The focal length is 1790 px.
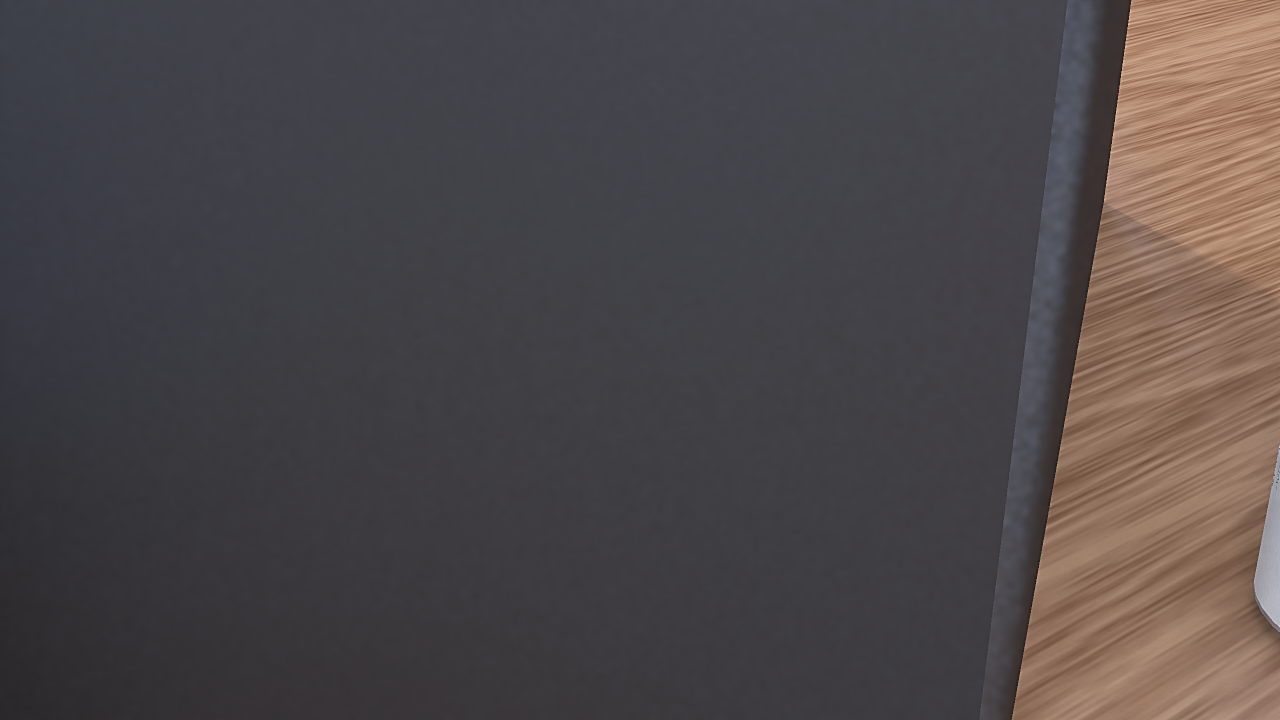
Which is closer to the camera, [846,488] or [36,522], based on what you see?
[846,488]

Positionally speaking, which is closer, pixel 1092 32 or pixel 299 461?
pixel 299 461

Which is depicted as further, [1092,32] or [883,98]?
[1092,32]

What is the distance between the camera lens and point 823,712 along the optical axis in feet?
0.544

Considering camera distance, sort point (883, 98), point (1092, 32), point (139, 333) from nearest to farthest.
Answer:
point (883, 98) → point (139, 333) → point (1092, 32)

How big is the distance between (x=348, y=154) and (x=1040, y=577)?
21.2cm

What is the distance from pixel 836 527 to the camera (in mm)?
158

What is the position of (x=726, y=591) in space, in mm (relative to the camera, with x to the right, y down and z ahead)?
(8, 21, 164)

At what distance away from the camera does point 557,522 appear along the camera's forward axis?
16.6 centimetres

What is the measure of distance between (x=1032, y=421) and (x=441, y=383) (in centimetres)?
6.5

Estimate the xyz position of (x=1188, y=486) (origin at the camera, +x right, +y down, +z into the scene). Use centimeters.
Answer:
(11.4, 2.6, 37.1)

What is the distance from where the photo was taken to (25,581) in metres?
0.188

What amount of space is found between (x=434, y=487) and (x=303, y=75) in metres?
0.040

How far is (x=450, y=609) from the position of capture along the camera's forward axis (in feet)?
0.569

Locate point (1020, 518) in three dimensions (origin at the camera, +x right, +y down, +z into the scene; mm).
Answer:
(42, 17, 196)

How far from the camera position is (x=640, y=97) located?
148 millimetres

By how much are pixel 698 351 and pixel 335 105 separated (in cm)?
3.8

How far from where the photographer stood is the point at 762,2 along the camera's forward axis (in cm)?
14.2

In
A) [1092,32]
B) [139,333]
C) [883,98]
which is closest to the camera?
[883,98]

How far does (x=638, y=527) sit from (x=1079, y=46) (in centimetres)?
6.3

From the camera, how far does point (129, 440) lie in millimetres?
177

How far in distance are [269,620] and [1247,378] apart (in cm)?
30.4

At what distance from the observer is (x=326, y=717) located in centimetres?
18.3
